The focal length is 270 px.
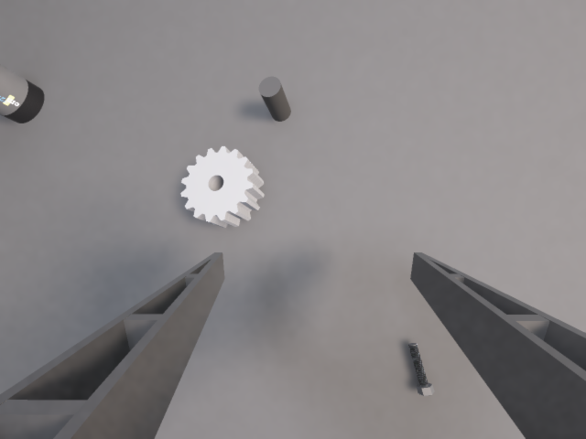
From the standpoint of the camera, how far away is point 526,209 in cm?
16.2

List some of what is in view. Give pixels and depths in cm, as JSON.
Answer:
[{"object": "bolt", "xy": [421, 375], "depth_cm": 15.1}, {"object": "gear", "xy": [232, 189], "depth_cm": 18.4}, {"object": "cap", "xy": [275, 99], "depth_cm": 18.7}]

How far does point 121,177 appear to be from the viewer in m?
0.238

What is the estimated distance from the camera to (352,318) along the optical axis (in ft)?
0.562

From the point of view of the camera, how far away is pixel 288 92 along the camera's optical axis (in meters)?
0.218

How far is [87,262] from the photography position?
227 millimetres

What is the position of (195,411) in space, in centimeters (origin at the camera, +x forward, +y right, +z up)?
(18.1, -6.7, -13.1)

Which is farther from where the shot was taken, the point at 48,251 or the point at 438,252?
the point at 48,251

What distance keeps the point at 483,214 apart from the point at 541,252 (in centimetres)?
3.6

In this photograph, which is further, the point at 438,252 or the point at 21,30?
the point at 21,30

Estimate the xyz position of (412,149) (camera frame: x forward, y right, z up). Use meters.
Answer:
(0.185, 0.083, 0.049)

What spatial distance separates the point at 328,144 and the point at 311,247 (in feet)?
0.257

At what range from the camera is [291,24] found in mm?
232

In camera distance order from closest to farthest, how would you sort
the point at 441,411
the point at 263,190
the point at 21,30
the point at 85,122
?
the point at 441,411 < the point at 263,190 < the point at 85,122 < the point at 21,30

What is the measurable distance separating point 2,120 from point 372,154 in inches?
15.61

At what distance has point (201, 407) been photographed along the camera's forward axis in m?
0.181

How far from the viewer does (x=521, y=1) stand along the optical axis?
0.624 ft

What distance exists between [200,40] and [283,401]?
309 millimetres
